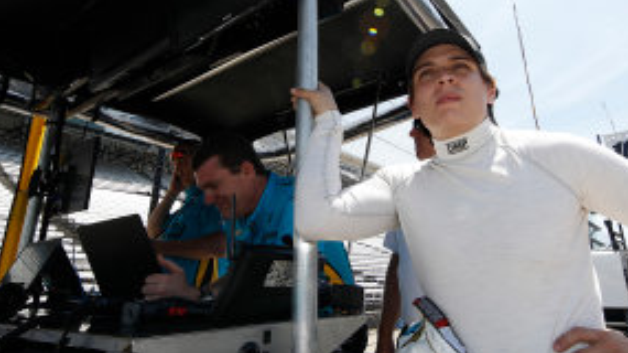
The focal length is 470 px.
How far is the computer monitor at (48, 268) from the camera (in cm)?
168.9
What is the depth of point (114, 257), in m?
1.625
